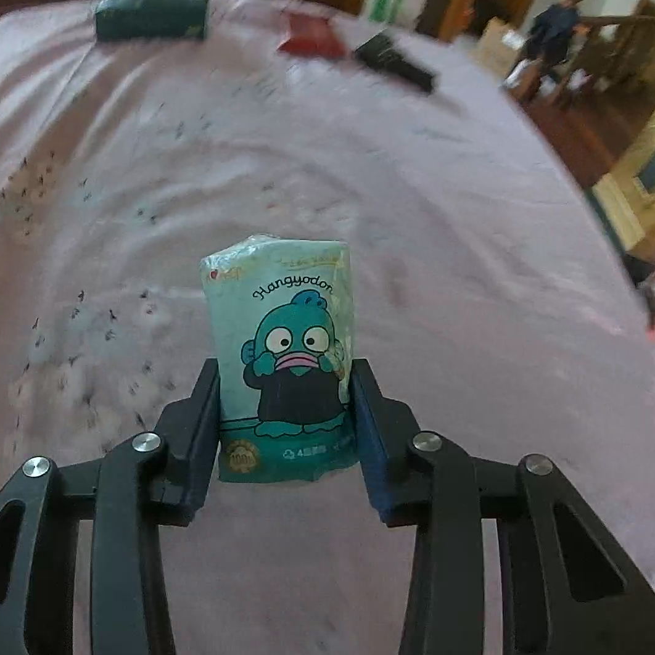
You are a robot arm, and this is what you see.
gripper opening for the teal tissue pack seen at x=277, y=296 (cm) ... 3.7
the teal tissue pack seen at x=277, y=296 camera depth (cm) ... 10.4
